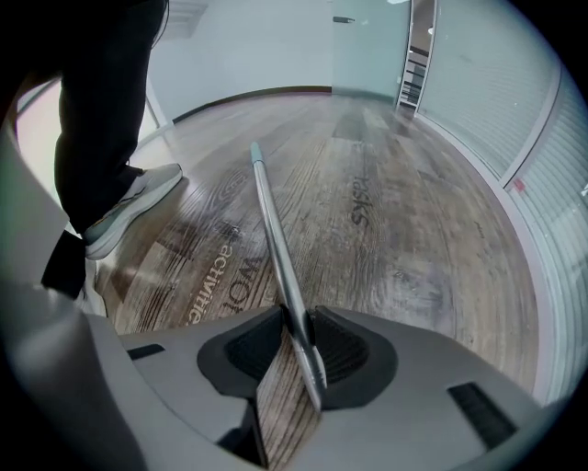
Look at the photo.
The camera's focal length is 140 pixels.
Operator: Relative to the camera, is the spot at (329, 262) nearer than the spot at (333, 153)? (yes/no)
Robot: yes
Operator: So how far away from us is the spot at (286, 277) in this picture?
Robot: The spot at (286, 277) lies at roughly 11.8cm from the camera.
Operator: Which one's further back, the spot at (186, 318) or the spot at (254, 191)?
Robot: As for the spot at (186, 318) and the spot at (254, 191), the farther away is the spot at (254, 191).
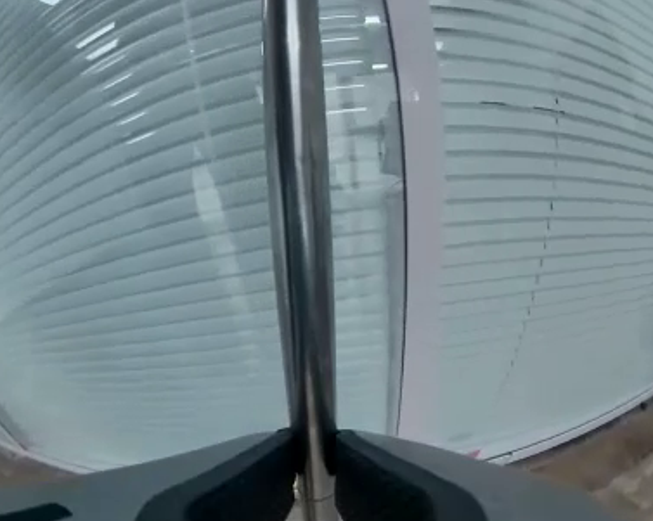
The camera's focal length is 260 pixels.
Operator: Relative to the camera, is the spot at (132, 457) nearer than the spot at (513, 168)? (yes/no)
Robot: no
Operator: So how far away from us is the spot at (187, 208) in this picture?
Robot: The spot at (187, 208) lies at roughly 20.0cm from the camera.
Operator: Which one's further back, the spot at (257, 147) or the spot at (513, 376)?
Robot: As for the spot at (257, 147) and the spot at (513, 376), the farther away is the spot at (513, 376).
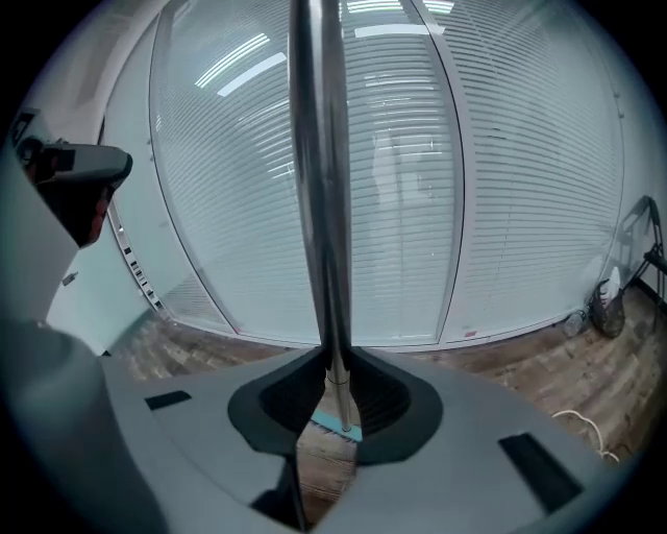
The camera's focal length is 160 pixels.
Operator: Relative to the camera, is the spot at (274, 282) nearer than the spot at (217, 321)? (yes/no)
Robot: yes
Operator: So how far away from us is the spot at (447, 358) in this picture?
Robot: The spot at (447, 358) lies at roughly 49.6cm from the camera.
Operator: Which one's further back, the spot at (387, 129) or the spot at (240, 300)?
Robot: As for the spot at (387, 129) and the spot at (240, 300), the farther away is the spot at (240, 300).
